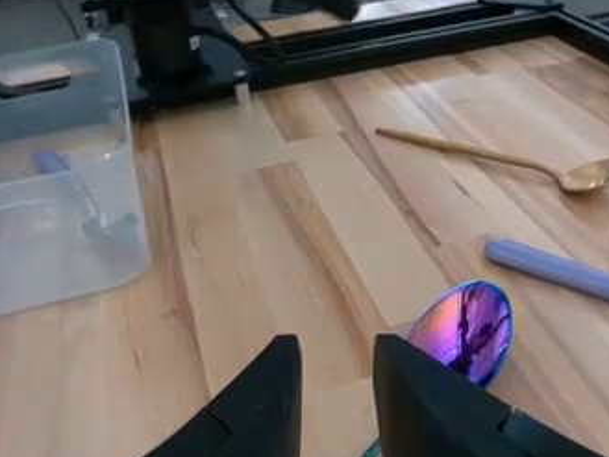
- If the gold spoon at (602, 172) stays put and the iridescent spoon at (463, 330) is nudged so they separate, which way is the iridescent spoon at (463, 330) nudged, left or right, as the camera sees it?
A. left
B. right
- A.
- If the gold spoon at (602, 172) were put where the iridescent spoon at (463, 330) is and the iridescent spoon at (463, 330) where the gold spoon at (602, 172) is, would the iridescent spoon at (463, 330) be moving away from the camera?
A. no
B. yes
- B.
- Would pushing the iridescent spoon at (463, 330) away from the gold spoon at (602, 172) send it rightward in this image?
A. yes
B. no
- B.
